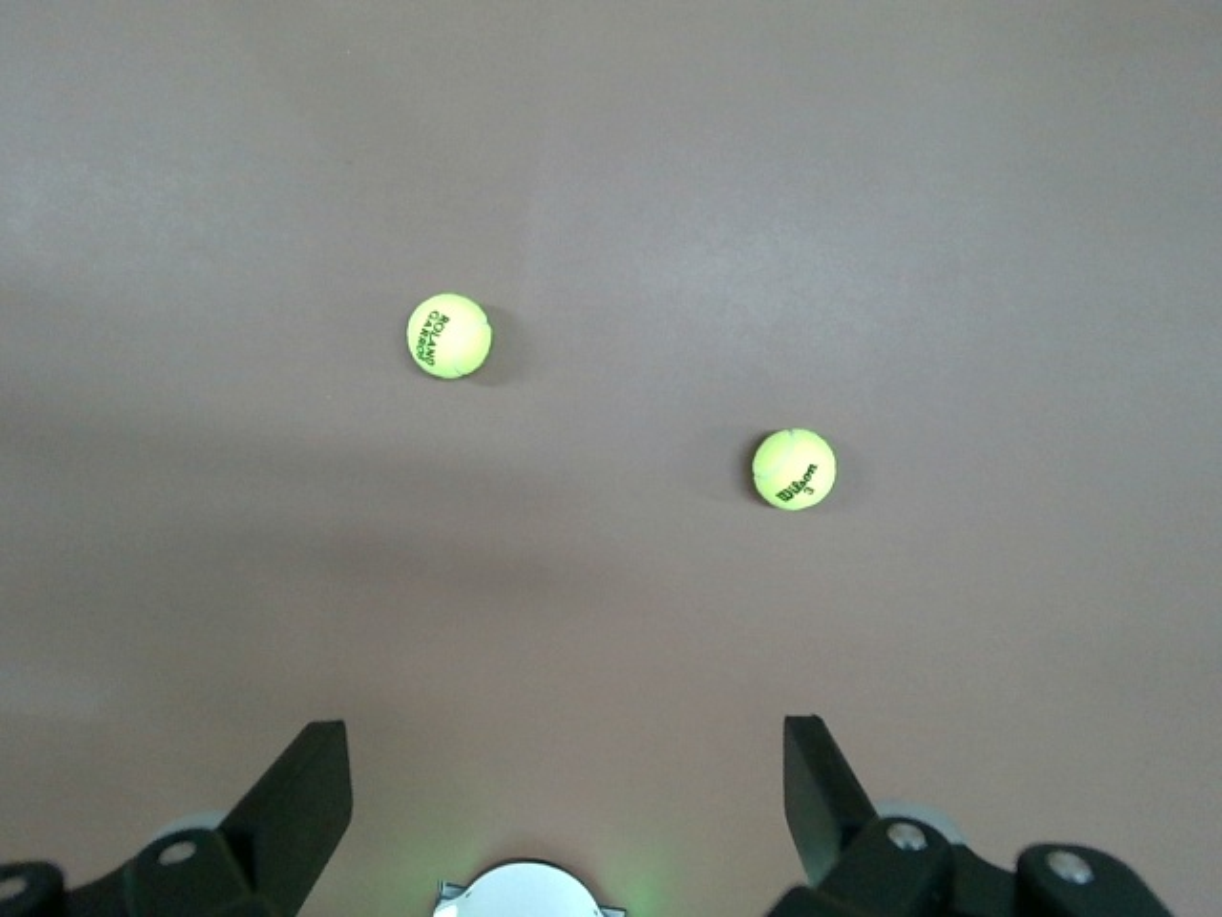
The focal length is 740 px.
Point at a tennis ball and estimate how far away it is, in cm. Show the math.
Location: (447, 325)
Edge pixels: (407, 335), (491, 335)
Apparent size = 491 − 407 = 84 px
Real size ≈ 6.7 cm
Distance = focal length × real size / apparent size = 740 × 6.7 / 84 = 59.0 cm
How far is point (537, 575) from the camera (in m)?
0.679
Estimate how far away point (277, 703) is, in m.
0.697
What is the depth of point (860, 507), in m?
0.669
